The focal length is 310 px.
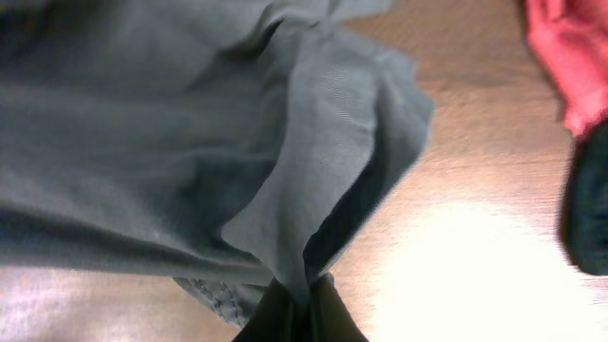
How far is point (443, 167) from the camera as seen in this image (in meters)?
0.290

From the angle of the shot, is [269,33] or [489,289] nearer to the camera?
[269,33]

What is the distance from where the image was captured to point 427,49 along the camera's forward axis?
0.284 metres

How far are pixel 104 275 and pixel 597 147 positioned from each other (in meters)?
0.479

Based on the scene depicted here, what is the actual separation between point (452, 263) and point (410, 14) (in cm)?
23.8

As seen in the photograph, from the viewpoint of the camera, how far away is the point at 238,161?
269mm

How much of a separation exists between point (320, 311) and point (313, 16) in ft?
0.876

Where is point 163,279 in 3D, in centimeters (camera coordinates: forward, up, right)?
(30.3, -10.8, -13.6)

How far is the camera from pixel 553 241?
0.955ft

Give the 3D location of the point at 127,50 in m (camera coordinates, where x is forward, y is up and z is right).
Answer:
(0.275, 0.107, -0.156)

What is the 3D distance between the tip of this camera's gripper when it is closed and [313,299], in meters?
0.026

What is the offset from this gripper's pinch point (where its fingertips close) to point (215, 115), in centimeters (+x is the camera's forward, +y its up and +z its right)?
(18.2, 8.4, -7.7)

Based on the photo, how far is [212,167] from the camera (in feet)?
0.875

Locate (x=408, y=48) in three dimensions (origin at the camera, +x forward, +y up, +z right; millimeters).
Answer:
(284, 112, 99)

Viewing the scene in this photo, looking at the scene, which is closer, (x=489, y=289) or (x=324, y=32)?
(x=324, y=32)

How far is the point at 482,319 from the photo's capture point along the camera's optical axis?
0.298m

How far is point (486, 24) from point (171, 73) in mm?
292

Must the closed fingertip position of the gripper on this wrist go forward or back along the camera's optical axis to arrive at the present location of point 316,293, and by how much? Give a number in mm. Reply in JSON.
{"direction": "back", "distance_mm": 22}

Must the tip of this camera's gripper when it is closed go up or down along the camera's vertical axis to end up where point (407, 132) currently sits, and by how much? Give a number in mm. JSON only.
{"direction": "up", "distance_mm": 69}

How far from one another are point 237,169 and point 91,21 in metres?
0.184

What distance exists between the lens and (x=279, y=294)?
72 millimetres

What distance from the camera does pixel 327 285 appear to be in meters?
0.077

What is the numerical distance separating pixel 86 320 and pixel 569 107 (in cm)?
50.9

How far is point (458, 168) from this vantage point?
0.289 meters
